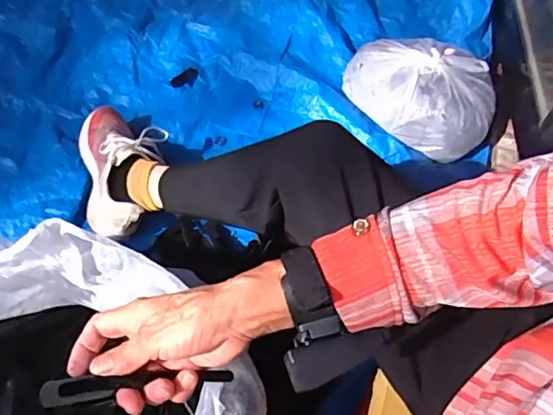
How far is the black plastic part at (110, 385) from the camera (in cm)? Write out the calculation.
Opposite edges: (38, 395), (233, 378)
Physical size ≈ 14.2 cm
Size in pixels = √((233 − 38)² + (395 − 378)²) = 196 px
Focal length ≈ 540 px
Depth = focal length × physical size ÷ size in pixels = 540 × 14.2 ÷ 196 = 39.1 cm
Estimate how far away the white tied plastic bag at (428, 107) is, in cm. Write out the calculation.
Opposite edges: (343, 92), (495, 92)
Physical size ≈ 27.8 cm
Size in pixels = 495 − 343 = 152 px
Depth = focal length × physical size ÷ size in pixels = 540 × 27.8 ÷ 152 = 98.8 cm
